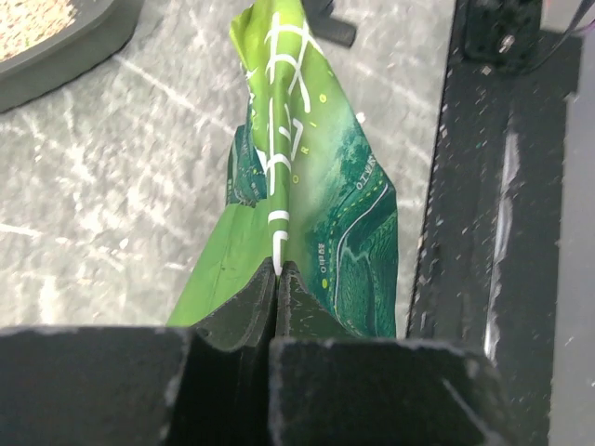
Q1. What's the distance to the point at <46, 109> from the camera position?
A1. 35.0 cm.

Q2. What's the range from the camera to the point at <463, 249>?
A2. 31.5 cm.

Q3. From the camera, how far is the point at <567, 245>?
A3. 31.3 cm.

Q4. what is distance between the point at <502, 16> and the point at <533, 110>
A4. 10.1 cm.

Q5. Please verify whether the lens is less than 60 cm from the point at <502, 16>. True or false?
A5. True.

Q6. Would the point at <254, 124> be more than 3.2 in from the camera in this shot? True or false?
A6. True.

